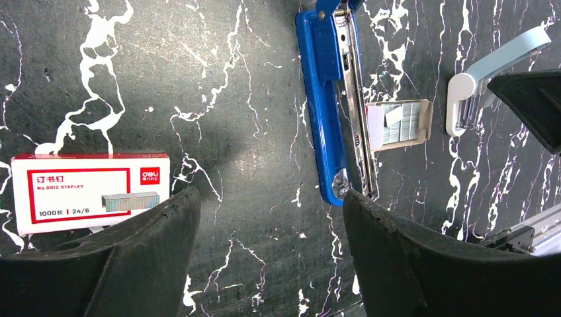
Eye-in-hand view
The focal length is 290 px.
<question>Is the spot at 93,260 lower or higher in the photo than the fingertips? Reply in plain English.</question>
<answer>In the photo, the spot at 93,260 appears lower than the fingertips.</answer>
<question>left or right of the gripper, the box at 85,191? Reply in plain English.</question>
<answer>Left, I think.</answer>
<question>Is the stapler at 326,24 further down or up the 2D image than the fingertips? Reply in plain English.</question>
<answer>The stapler at 326,24 is further up in the 2D image.</answer>
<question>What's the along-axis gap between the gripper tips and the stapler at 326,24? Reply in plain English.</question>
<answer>Something like 3.9 in.</answer>
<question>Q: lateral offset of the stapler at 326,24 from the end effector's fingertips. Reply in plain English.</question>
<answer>Looks like 1.4 in right.</answer>
